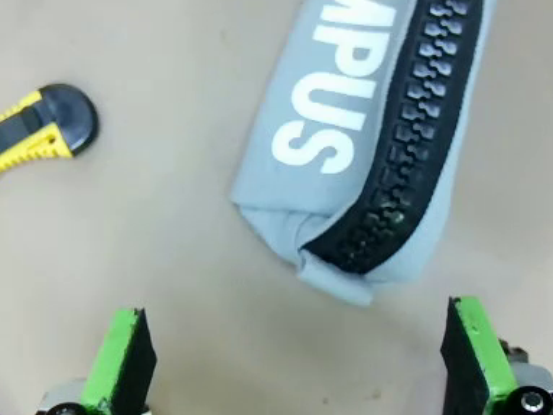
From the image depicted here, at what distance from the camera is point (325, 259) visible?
0.198 m

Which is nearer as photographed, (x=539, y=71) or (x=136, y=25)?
(x=136, y=25)

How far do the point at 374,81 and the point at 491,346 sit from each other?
0.469 feet

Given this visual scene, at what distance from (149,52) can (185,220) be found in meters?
0.084

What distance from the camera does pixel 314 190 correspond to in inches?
8.63

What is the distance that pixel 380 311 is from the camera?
9.93 inches

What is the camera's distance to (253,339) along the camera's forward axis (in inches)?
9.59

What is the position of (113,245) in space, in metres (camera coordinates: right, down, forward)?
(-0.076, 0.018, 0.237)

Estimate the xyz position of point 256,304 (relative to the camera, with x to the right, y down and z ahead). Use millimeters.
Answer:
(-9, 46, 244)

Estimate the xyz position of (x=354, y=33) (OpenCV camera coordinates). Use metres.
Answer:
(0.037, -0.082, 0.238)

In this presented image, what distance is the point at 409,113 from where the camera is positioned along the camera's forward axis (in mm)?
174

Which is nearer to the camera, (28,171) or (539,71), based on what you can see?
(28,171)

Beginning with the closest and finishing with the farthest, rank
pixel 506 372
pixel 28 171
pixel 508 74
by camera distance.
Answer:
pixel 506 372 < pixel 28 171 < pixel 508 74

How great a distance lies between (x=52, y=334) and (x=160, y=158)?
10.0 centimetres

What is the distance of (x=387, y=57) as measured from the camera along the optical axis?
0.740 ft

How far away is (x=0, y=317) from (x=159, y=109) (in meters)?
0.129

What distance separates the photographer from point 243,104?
248 mm

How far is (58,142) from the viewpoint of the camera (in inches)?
8.95

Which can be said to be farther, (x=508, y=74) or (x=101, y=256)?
(x=508, y=74)

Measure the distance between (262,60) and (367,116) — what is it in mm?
64

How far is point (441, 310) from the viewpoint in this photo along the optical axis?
0.257m

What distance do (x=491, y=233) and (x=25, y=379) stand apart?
0.816ft

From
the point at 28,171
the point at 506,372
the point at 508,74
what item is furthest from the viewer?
the point at 508,74
